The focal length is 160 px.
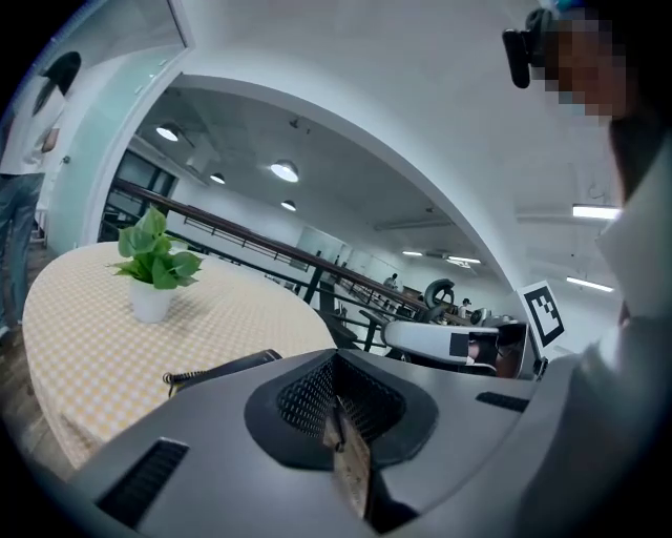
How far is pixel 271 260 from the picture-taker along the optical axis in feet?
21.71

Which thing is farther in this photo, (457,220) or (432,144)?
(457,220)

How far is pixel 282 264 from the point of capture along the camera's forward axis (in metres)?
6.78

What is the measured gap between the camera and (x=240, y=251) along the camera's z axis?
6158 millimetres

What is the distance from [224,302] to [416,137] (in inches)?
81.48

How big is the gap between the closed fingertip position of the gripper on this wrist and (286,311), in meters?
0.55

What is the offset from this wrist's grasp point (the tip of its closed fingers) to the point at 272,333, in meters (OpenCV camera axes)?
(-0.189, 0.131, 0.310)

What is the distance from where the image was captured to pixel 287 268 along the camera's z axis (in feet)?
22.32

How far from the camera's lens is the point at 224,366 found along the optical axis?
19.5cm

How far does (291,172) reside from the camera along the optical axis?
7.954 feet

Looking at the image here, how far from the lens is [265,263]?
21.305ft

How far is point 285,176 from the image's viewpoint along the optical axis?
256.7cm

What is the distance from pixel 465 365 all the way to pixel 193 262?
0.46 metres

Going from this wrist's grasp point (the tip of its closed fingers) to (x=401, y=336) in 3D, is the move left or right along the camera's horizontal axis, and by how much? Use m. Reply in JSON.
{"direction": "right", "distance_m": 0.050}

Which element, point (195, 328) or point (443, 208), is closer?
point (195, 328)

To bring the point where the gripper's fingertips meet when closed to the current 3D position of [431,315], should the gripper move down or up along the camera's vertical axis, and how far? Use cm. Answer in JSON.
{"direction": "down", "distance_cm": 13.6}

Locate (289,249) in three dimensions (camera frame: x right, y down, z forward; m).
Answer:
(-0.342, -0.150, 1.147)

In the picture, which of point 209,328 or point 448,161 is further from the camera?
point 448,161

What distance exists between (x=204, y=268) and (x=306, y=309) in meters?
0.52

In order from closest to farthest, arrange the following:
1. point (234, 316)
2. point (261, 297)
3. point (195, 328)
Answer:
point (195, 328)
point (234, 316)
point (261, 297)

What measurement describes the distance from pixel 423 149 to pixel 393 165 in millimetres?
403

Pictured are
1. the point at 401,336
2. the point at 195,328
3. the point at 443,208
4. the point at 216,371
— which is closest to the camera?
the point at 401,336

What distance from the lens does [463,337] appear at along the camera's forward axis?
0.345ft

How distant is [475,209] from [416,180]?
41.30 inches

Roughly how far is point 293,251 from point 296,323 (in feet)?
2.33

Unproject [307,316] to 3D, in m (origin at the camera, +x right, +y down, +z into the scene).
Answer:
(-0.119, 0.200, 0.648)

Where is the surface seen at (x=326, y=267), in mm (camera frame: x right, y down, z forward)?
(-72, -18, 1235)
